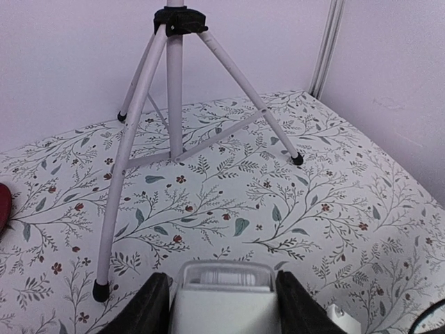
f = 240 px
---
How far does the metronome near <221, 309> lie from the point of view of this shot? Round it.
Approx. 7 cm.

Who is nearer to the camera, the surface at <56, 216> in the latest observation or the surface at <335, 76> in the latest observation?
The surface at <56, 216> in the latest observation.

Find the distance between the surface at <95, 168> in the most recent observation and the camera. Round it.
Approx. 38 cm.

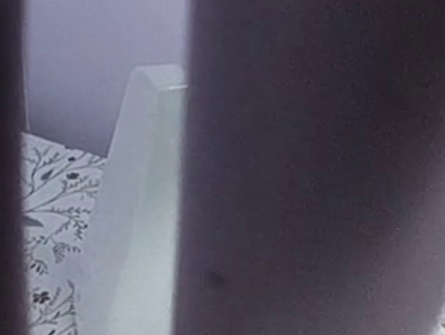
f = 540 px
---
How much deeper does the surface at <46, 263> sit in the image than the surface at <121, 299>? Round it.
Approx. 13 cm.

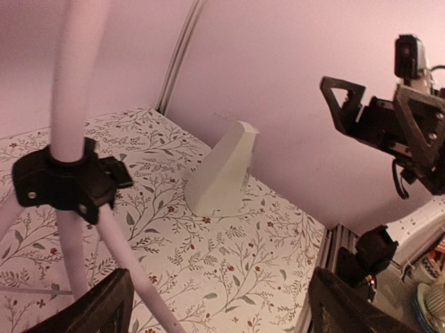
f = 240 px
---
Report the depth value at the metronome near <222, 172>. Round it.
Approx. 43 cm.

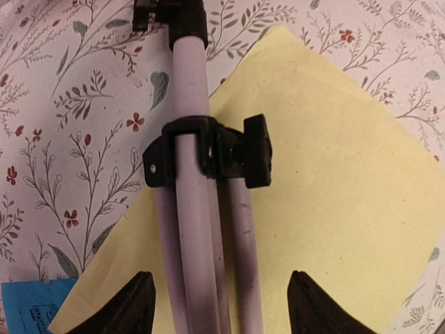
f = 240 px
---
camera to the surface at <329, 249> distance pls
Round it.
Approx. 13 cm.

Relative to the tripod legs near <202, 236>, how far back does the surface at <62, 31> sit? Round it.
Approx. 7 cm.

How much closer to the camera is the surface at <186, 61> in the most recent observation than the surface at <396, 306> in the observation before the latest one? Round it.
31 cm.

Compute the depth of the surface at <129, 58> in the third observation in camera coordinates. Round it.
Approx. 60 cm.

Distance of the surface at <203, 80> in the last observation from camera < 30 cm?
Yes.

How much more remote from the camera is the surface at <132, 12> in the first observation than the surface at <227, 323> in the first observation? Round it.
Approx. 30 cm.

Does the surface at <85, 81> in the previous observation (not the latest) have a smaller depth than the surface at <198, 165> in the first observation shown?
Yes.

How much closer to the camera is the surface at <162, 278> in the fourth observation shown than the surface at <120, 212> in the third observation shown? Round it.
26 cm.

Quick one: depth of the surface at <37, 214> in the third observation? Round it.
Approx. 31 cm.

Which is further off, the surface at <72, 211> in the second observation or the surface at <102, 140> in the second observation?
The surface at <102, 140> in the second observation.

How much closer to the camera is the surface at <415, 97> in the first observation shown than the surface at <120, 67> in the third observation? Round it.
16 cm.

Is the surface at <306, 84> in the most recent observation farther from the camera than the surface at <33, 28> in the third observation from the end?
No.

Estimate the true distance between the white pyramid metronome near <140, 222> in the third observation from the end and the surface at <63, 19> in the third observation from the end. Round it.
Approx. 44 cm.

